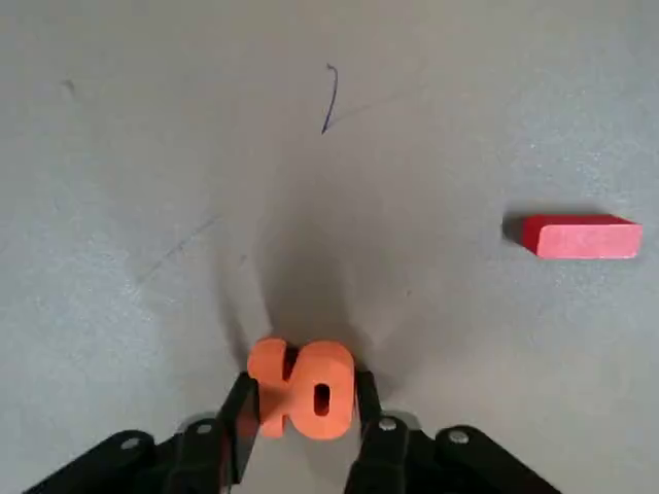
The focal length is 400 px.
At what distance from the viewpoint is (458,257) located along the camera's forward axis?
0.14m

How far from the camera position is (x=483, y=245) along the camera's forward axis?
14.0 cm

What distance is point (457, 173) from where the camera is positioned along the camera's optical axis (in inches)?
5.24

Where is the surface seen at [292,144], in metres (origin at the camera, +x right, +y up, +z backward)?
(-0.013, 0.035, -0.133)

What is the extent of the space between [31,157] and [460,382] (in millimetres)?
179

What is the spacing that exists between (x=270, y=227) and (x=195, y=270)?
3.3 centimetres

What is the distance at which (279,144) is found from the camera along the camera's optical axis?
13.3 cm

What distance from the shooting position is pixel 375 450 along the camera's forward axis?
96 mm

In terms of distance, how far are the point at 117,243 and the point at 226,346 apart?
0.06m

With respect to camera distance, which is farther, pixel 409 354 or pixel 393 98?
pixel 409 354

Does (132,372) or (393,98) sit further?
(132,372)

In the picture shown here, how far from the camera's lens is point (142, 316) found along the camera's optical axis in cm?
15.5

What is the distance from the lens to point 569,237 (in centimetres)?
12.6

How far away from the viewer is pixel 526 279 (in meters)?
0.14

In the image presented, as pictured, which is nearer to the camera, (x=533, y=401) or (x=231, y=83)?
(x=231, y=83)

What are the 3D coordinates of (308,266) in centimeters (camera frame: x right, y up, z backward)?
(-0.8, -0.6, -14.5)

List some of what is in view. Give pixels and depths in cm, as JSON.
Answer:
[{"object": "small red block", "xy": [582, 236], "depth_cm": 12.6}]

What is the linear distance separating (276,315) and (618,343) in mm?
130
